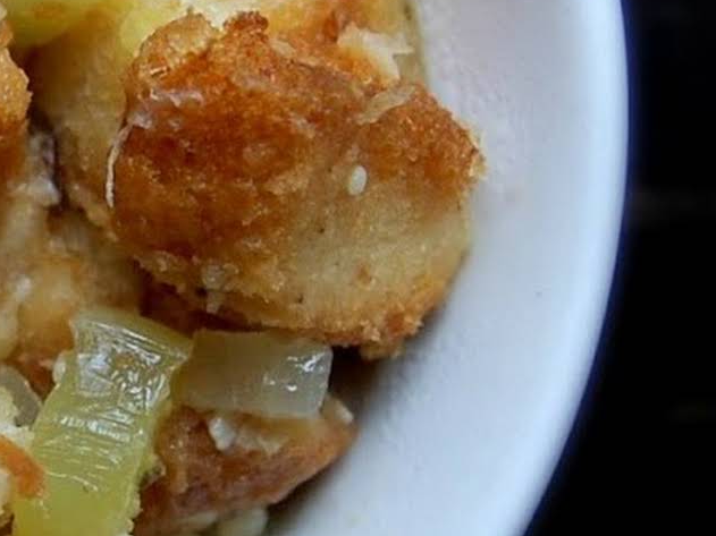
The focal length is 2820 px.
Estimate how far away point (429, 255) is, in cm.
20.3
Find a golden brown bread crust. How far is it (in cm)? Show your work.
Position in the image: (289, 186)
Endpoints: (127, 100), (455, 269)
Size in pixels = sqrt((455 - 127)^2 + (269 - 100)^2) = 369 px
Actual size ≈ 2.5 cm
Depth = focal length * actual size / size in pixels = 2820 * 2.5 / 369 = 19.1 cm
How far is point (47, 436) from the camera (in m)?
0.192
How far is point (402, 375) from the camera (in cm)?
20.8
